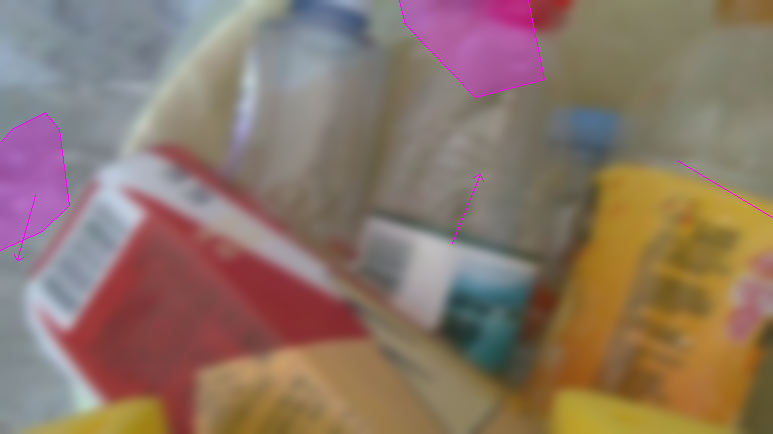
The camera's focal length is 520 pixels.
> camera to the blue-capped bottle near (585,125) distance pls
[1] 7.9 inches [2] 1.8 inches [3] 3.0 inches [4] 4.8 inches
1
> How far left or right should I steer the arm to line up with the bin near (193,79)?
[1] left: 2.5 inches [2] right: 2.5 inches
1
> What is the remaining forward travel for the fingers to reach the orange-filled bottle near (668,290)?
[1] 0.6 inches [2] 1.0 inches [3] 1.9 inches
3
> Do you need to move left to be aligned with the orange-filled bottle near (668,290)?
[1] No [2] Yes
1
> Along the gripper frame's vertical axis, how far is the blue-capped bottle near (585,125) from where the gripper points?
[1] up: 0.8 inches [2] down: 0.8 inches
1
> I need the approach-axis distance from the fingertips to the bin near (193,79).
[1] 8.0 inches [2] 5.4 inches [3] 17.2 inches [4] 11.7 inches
2
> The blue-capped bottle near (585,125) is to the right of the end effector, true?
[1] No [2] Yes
2
